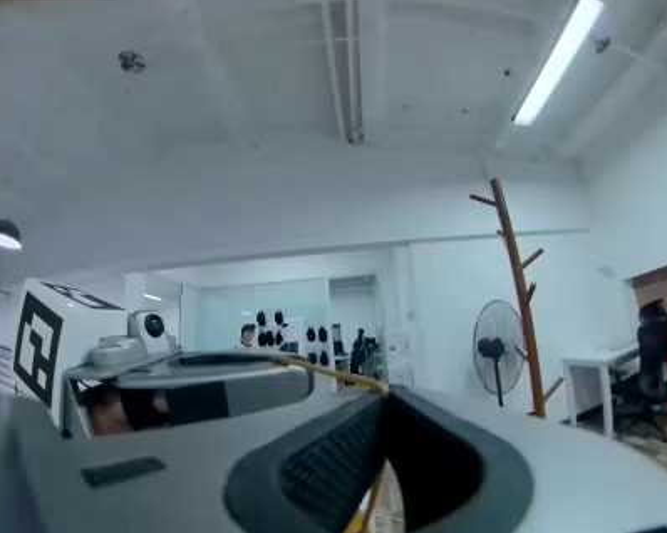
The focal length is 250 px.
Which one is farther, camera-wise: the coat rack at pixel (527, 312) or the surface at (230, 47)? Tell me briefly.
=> Looks like the surface at (230, 47).
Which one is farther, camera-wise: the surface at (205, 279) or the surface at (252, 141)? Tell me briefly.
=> Looks like the surface at (205, 279).
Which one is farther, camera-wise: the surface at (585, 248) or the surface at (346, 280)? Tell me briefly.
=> Looks like the surface at (346, 280).
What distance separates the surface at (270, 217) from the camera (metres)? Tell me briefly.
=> Close to 2.61 metres.
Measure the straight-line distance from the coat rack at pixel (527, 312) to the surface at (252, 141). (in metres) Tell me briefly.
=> Best guess: 3.09 metres.
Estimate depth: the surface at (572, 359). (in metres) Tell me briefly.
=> The camera is 1.66 metres from the surface at (572, 359).
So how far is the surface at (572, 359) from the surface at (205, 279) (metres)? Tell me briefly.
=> 5.31 metres or so.
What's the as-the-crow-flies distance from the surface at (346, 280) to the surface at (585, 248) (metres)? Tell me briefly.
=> About 3.65 metres, straight-line.
